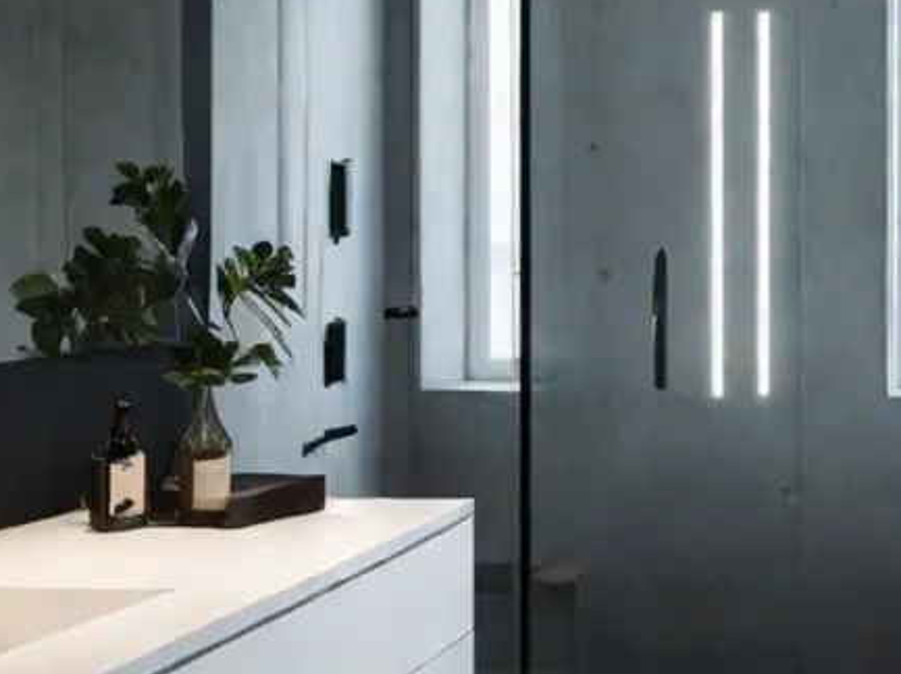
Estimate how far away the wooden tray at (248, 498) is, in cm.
389.6
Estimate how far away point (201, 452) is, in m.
3.805
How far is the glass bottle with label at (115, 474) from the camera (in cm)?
375.2
